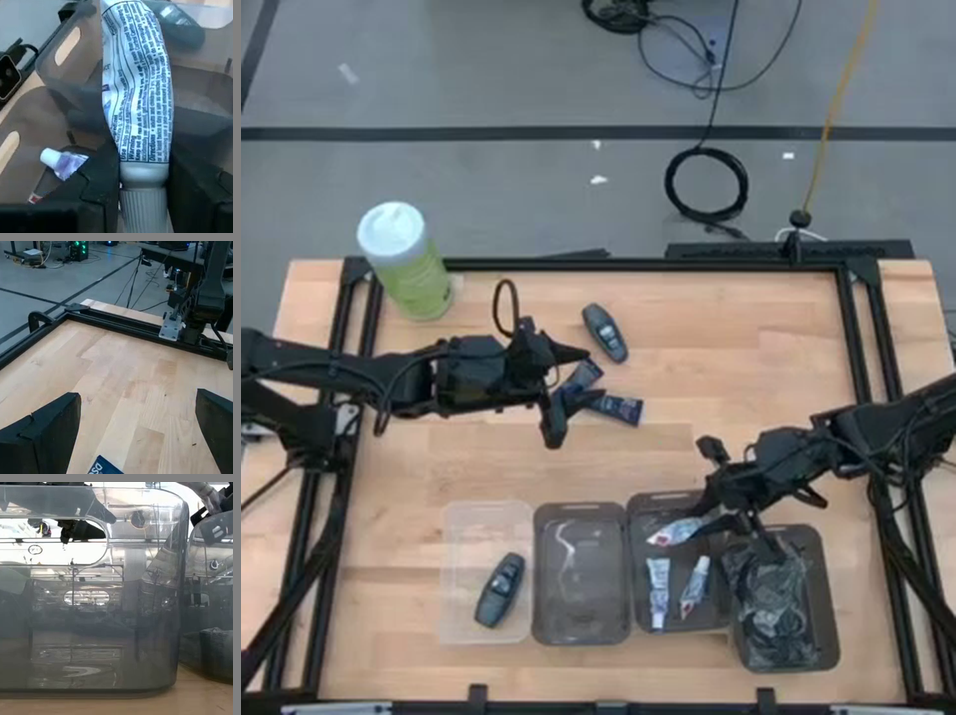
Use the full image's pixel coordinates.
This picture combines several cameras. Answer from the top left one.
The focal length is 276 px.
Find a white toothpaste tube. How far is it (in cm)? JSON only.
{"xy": [135, 92], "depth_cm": 9.6}
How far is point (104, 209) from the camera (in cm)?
6.0
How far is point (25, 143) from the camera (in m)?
0.248
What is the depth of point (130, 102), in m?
0.096
